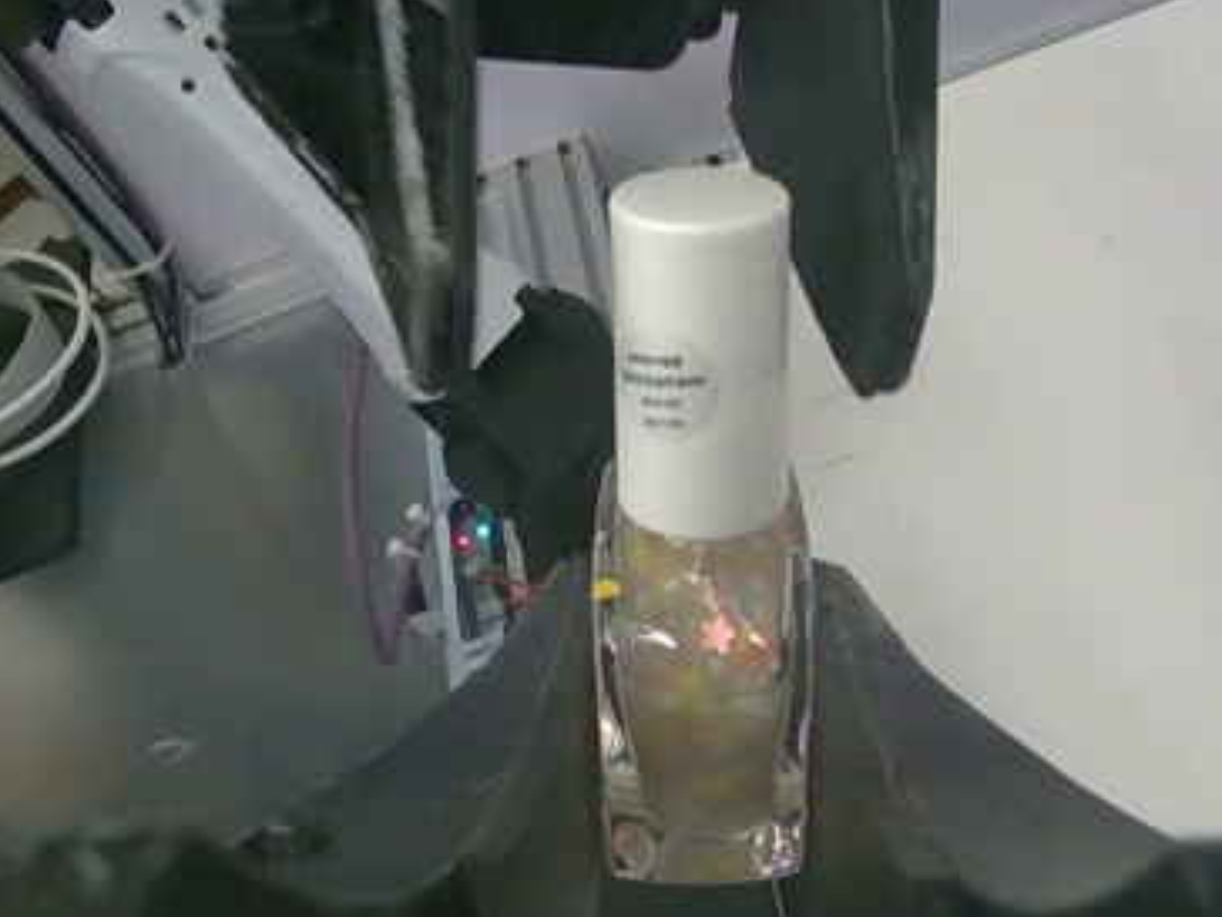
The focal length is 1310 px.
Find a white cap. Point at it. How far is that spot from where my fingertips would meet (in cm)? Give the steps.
Where the fingertips would meet: pixel (710, 594), depth ≈ 14.9 cm
White cap: pixel (699, 230), depth ≈ 10.8 cm
Forward = object depth - fingertip depth = 10.8 - 14.9 = -4.1 cm
Right of the fingertips ≈ 0.0 cm
Down from the fingertips ≈ -3.5 cm
Straight-line distance = √(forward² + right² + down²) = √((-4.1)² + 0.0² + (-3.5)²) = 5.4 cm
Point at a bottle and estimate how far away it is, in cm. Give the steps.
Pixel: (699, 555)
Edge pixels: (703, 169), (703, 881)
Size in the image = 881 - 169 = 712 px
Actual size ≈ 6.7 cm
Distance = focal length × actual size / size in the image = 1310 × 6.7 / 712 = 12.3 cm
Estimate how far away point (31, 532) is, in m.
0.754
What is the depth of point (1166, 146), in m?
0.723
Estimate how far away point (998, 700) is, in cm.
55.2
